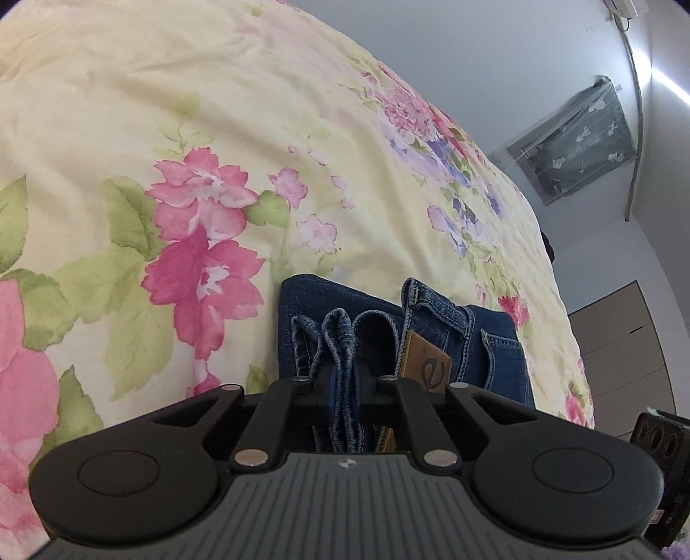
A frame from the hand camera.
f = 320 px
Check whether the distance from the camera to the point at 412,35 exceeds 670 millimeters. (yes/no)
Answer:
yes
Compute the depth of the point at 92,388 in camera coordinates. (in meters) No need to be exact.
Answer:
0.09
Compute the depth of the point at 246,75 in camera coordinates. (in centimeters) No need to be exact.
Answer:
23
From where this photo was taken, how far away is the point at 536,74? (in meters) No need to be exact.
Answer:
1.38
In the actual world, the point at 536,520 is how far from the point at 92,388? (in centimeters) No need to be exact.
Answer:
15
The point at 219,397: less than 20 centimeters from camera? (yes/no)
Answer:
yes
